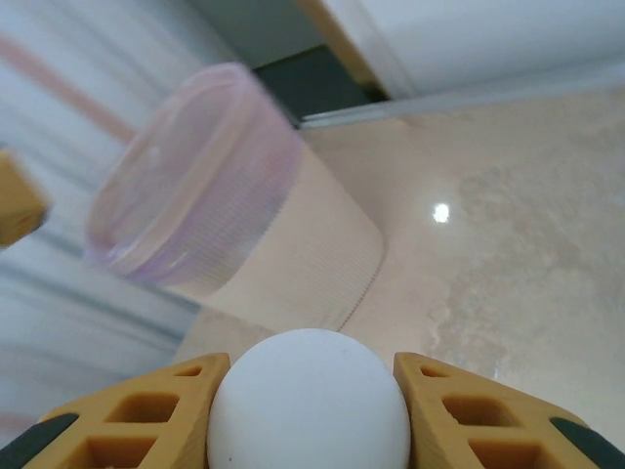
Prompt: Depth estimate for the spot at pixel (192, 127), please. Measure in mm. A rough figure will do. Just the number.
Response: 537

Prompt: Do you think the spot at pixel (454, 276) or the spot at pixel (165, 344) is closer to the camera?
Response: spot at pixel (454, 276)

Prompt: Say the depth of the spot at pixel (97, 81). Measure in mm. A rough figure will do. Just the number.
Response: 674

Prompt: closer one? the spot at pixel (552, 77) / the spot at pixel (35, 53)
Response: spot at pixel (552, 77)

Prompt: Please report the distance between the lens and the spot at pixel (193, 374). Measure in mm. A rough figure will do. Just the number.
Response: 80

